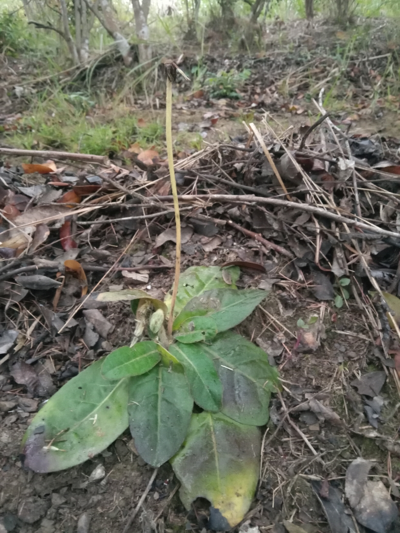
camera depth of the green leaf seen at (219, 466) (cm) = 37.2
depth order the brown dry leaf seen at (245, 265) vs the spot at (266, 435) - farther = brown dry leaf seen at (245, 265)
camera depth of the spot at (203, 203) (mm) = 538
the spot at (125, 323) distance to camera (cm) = 46.0
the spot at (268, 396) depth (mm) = 403
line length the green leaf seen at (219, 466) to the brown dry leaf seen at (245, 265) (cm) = 21.2
